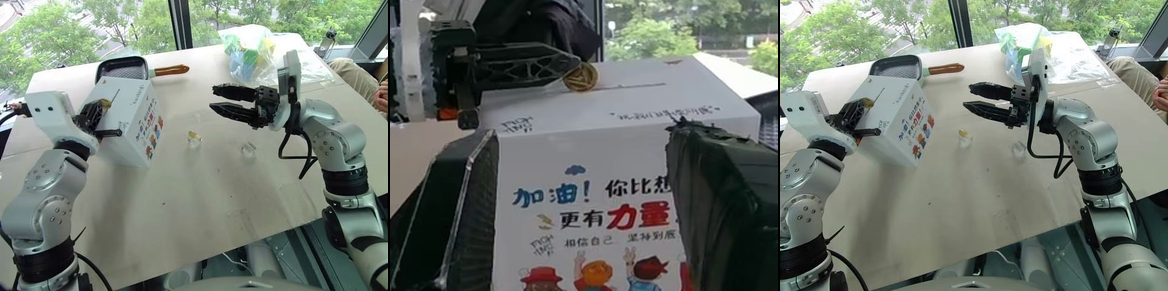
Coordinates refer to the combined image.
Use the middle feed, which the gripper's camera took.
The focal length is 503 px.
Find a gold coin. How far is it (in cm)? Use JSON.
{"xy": [578, 77], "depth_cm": 33.3}
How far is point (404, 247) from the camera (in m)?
0.066
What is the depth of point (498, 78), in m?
0.323
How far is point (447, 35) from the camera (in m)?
0.309
